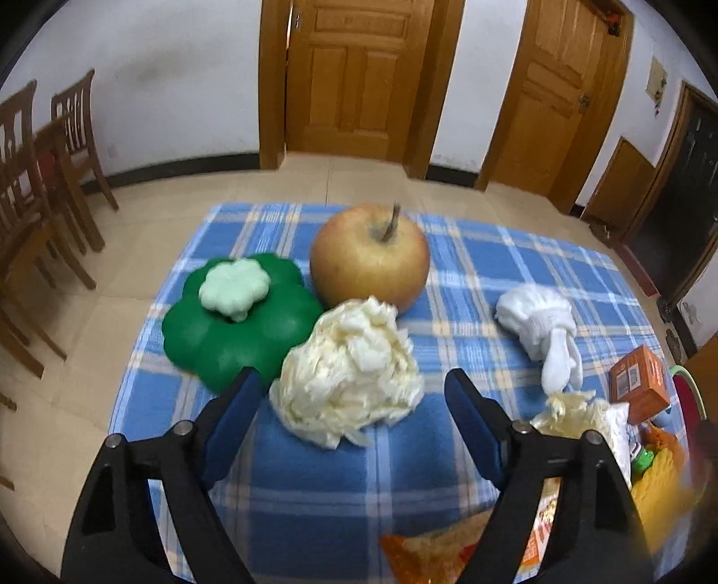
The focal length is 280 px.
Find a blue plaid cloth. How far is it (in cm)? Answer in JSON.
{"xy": [305, 514], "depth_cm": 9.7}
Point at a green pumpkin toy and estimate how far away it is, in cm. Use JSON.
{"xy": [207, 343], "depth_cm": 12.1}
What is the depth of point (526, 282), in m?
0.217
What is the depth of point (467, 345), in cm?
16.7
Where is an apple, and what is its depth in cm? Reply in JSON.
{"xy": [367, 250], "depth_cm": 13.5}
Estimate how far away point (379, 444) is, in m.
0.124
